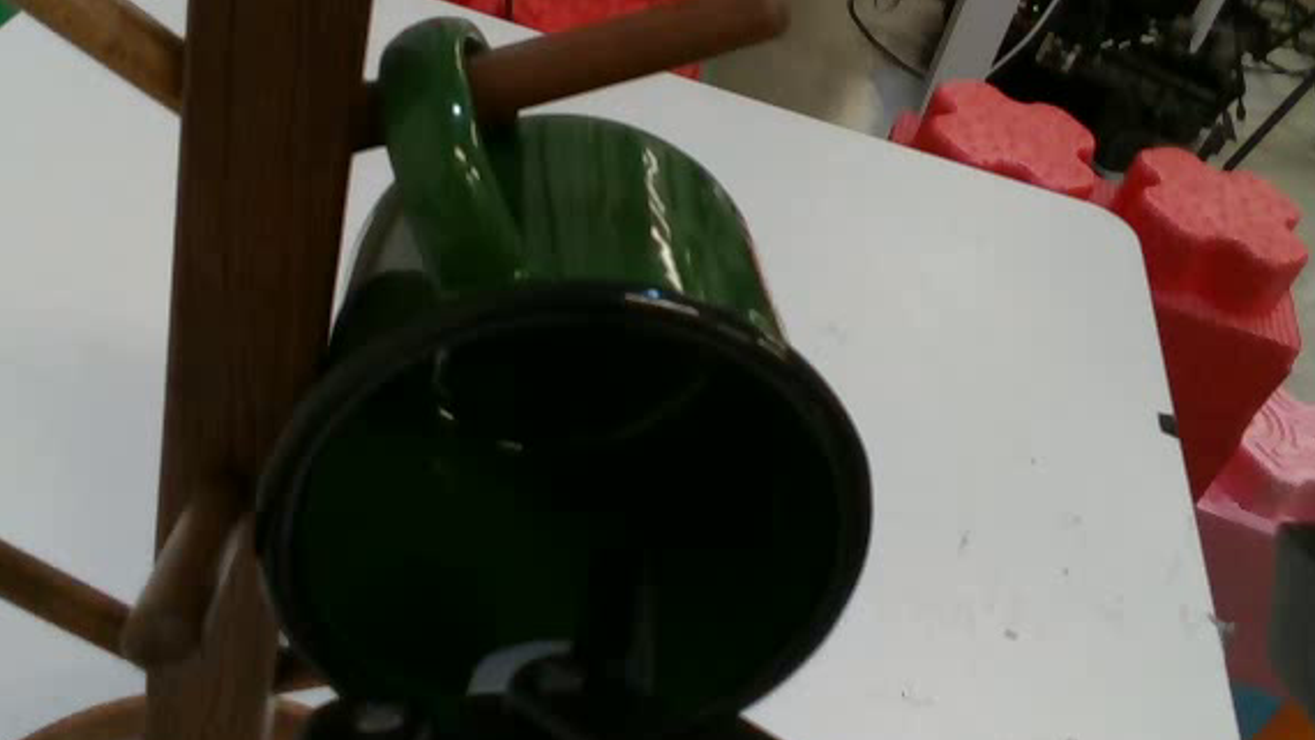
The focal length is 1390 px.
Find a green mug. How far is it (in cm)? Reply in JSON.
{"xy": [564, 436], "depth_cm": 27.5}
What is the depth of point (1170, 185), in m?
0.967
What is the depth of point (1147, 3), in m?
2.104
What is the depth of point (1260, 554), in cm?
106.3
